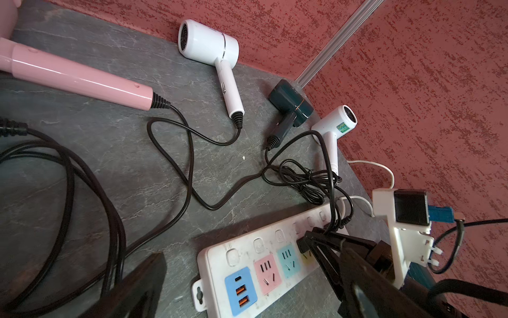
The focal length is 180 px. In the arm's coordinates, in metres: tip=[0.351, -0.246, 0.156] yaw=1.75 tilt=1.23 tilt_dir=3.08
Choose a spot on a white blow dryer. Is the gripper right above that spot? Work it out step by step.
White blow dryer: at (205, 45)
Where the gripper would land: (175, 287)
Gap right in the image: about -0.055 m, ignoring height (the point only appears right of the landing spot because of the viewpoint)
Gap up in the image: about 0.374 m
Image right, in the arm's axes = (cos(yaw), sin(yaw)) = (cos(1.75), sin(1.75)) = (-0.178, 0.984)
Image up, in the arm's axes = (-sin(yaw), cos(yaw)) = (-0.984, -0.178)
Move = gap right * image right + gap up * image up = -0.055 * (-0.178, 0.984) + 0.374 * (-0.984, -0.178) = (-0.358, -0.121) m
Goal = tip + move = (0.351, -0.246) + (-0.358, -0.121) = (-0.007, -0.367) m
Length of the move = sqrt((-0.358)^2 + (-0.121)^2) = 0.378 m
Lined up (within 0.02 m)? 0.378 >= 0.02, so no
